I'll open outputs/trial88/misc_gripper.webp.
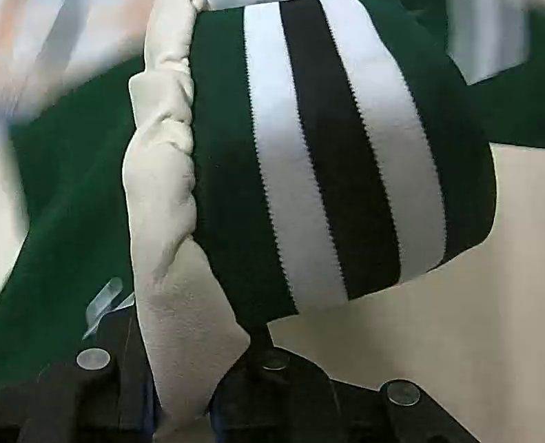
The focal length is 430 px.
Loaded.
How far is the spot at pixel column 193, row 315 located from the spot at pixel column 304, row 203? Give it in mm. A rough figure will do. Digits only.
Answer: 24
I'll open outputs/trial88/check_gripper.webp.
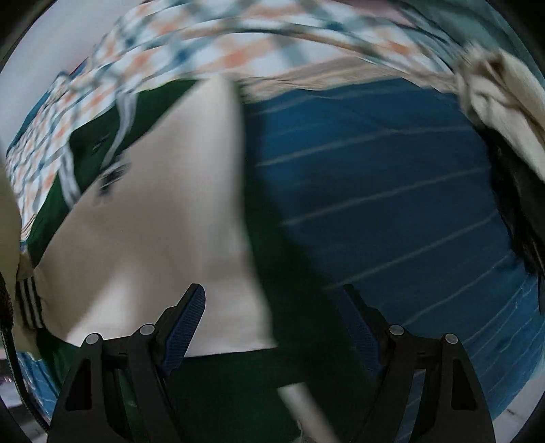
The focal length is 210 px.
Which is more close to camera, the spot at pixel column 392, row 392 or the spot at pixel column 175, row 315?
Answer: spot at pixel column 392, row 392
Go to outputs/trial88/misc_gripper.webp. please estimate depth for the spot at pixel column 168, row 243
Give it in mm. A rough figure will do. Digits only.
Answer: 63
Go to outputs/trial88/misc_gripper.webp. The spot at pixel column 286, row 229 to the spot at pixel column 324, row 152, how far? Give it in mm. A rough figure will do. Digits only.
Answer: 13
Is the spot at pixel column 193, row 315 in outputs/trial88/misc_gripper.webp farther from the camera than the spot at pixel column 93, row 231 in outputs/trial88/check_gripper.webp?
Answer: Nope
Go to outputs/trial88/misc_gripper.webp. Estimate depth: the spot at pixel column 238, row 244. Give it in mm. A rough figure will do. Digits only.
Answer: 66
